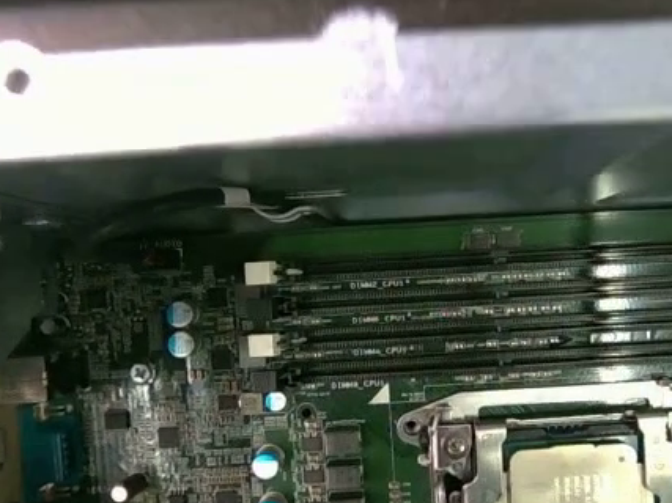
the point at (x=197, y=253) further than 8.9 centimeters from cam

yes

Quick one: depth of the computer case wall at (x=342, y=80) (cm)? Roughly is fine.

4

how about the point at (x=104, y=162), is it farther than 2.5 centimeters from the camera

yes

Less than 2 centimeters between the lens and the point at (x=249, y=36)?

no

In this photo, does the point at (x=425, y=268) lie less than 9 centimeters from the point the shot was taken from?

no

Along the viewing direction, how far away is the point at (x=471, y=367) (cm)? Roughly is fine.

19

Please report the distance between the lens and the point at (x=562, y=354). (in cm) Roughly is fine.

19

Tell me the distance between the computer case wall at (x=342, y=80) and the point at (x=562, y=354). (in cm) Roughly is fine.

16

